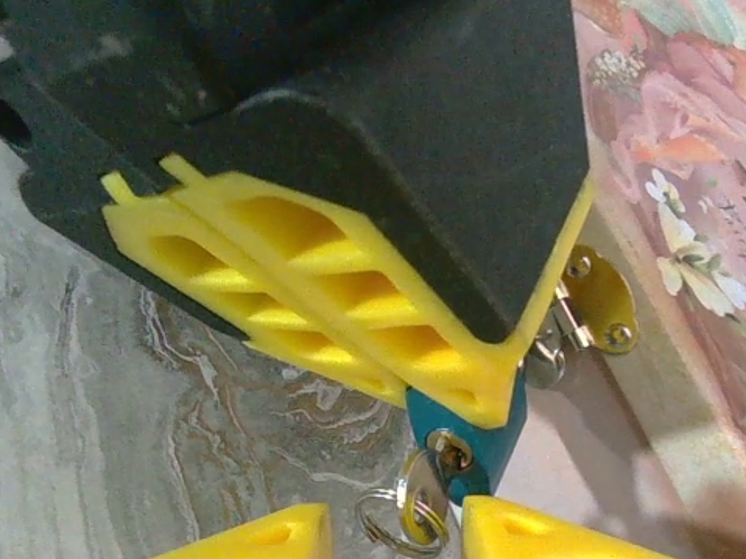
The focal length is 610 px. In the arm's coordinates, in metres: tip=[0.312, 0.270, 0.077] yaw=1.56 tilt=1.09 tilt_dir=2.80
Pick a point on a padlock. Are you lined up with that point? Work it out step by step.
Padlock: at (477, 432)
Spot straight below the gripper: (398, 529)
Offset right in the image: about 0.008 m
Offset up in the image: about 0.013 m
Image right, in the arm's axes = (cos(yaw), sin(yaw)) = (cos(1.56), sin(1.56)) = (0.011, 1.000)
Image up, in the arm's axes = (-sin(yaw), cos(yaw)) = (-1.000, 0.011)
Move = offset right * image right + offset up * image up = 0.008 * (0.011, 1.000) + 0.013 * (-1.000, 0.011) = (-0.013, 0.008) m
New position = tip + move = (0.312, 0.270) + (-0.013, 0.008) = (0.299, 0.278) m
Length of the move = sqrt((-0.013)^2 + 0.008^2) = 0.015 m
Lined up (within 0.02 m)? 0.015 < 0.02, so yes
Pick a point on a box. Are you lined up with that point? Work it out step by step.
Box: at (732, 237)
Spot straight below the gripper: (398, 529)
Offset right in the image: about 0.076 m
Offset up in the image: about 0.068 m
Image right, in the arm's axes = (cos(yaw), sin(yaw)) = (cos(1.56), sin(1.56)) = (0.011, 1.000)
Image up, in the arm's axes = (-sin(yaw), cos(yaw)) = (-1.000, 0.011)
Move = offset right * image right + offset up * image up = 0.076 * (0.011, 1.000) + 0.068 * (-1.000, 0.011) = (-0.067, 0.077) m
New position = tip + move = (0.312, 0.270) + (-0.067, 0.077) = (0.245, 0.347) m
Length of the move = sqrt((-0.067)^2 + 0.077^2) = 0.102 m
Lined up (within 0.02 m)? 0.102 >= 0.02, so no
